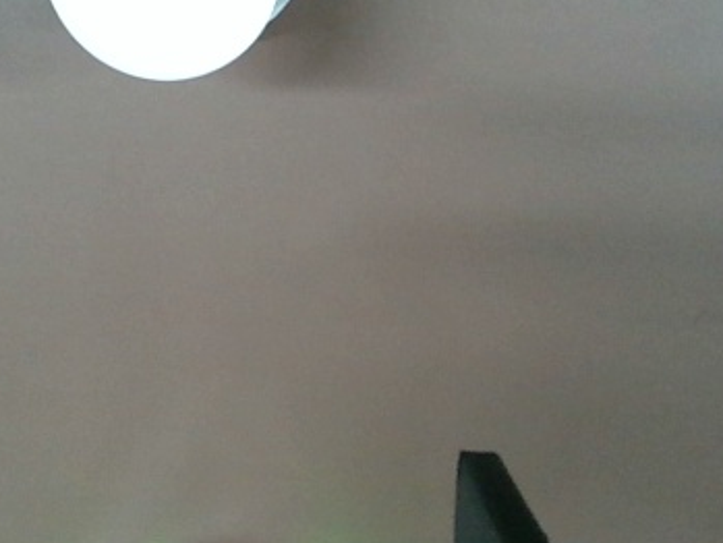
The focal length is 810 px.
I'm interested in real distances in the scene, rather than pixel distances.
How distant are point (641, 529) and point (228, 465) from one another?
1.200 ft

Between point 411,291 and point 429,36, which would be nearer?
point 429,36

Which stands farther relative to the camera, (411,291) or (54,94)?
(411,291)

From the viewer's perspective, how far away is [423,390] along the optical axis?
0.699 m

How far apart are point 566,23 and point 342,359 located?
31.9cm

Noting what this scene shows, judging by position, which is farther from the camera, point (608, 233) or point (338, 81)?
point (608, 233)

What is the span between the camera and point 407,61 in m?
0.606

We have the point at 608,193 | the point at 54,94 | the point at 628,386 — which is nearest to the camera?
the point at 54,94

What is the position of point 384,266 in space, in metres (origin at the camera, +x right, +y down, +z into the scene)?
(0.017, -0.005, 0.660)

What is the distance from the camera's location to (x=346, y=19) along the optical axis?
59.3cm

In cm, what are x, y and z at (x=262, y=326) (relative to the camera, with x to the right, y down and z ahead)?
(-8.4, 4.5, 67.2)

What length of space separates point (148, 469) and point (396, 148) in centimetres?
35.6

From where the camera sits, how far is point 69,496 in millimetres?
717

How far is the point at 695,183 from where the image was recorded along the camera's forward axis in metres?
0.653

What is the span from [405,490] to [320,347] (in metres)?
0.154

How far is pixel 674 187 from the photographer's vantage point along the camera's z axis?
25.72 inches

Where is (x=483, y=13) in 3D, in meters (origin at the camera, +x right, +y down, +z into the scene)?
(0.091, -0.193, 0.599)

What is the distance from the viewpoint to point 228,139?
61.8 cm

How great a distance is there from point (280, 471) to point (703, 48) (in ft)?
1.588

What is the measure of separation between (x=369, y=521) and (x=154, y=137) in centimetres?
38.7

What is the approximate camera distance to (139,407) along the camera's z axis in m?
0.690

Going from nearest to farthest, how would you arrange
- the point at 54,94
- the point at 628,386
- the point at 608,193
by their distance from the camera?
1. the point at 54,94
2. the point at 608,193
3. the point at 628,386

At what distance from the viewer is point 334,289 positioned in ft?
2.178
